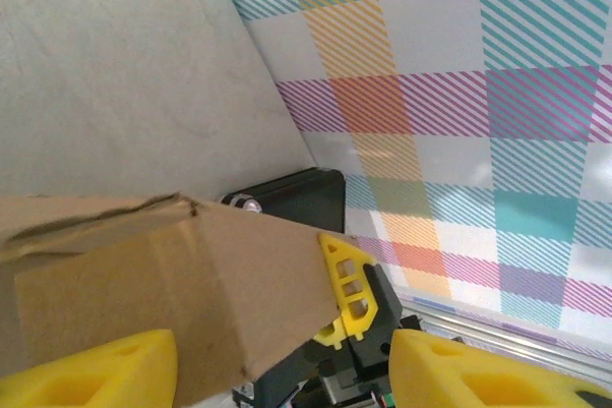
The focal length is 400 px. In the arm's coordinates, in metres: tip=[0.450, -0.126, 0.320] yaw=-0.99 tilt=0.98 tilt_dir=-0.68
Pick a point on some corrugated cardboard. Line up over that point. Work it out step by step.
Corrugated cardboard: at (90, 272)
Going straight down, the gripper lands at: (247, 336)
Offset right in the picture ≈ -0.021 m
Offset up in the picture ≈ 0.017 m
Picture right, in the arm's axes = (cos(yaw), sin(yaw)) = (cos(-0.99), sin(-0.99)) = (0.549, -0.836)
Picture up, in the arm's axes = (-sin(yaw), cos(yaw)) = (0.836, 0.549)
Move = offset right · picture right + offset up · picture up = -0.021 · (0.549, -0.836) + 0.017 · (0.836, 0.549) = (0.003, 0.027) m
Target = tip + move = (0.450, -0.126) + (0.003, 0.027) = (0.453, -0.099) m
Length of the move = √(0.003² + 0.027²) = 0.027 m
Lined up already (within 0.02 m)? 0.027 ≥ 0.02, so no
